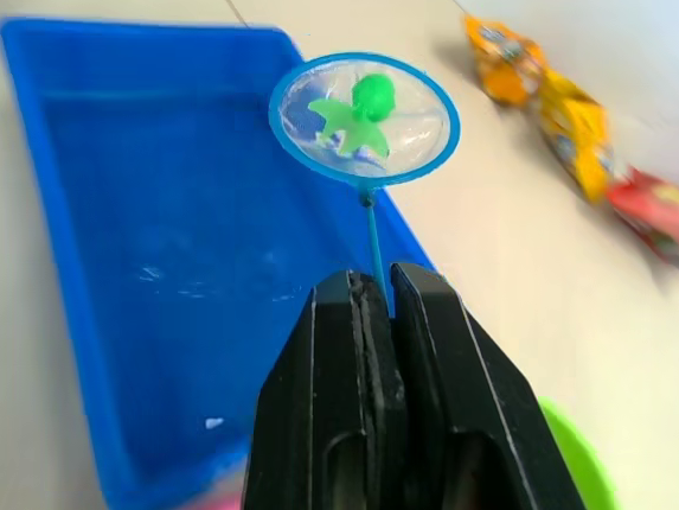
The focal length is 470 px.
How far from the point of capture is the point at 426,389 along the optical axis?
0.06 metres

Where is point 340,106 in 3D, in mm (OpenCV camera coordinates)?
(1, -56, 172)

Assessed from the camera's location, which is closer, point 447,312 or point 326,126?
point 447,312

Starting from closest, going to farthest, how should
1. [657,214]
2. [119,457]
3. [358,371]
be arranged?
[358,371] → [119,457] → [657,214]

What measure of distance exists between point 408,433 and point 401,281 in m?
0.03

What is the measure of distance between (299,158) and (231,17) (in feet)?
1.31

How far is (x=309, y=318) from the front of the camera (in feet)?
0.24

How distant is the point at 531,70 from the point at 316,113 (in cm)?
48.4

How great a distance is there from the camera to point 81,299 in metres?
0.20

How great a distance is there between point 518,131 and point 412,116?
0.42 meters

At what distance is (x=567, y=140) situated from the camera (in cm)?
52.6

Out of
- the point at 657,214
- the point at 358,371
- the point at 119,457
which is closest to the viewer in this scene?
the point at 358,371

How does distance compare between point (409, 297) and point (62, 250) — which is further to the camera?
point (62, 250)

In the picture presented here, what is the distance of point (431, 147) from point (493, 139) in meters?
0.39

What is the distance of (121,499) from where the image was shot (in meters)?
0.16

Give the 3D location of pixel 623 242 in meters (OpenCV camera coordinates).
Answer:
(0.318, -0.014, 0.505)

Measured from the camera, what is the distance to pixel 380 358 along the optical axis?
66mm

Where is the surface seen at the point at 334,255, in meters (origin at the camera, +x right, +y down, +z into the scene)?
(-0.003, 0.000, 0.322)

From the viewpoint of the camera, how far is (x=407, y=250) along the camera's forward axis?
28.8 centimetres

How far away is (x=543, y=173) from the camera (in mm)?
519

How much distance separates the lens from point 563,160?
0.54 m

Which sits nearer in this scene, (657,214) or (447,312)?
(447,312)

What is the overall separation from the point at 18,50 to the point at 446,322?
0.31 meters
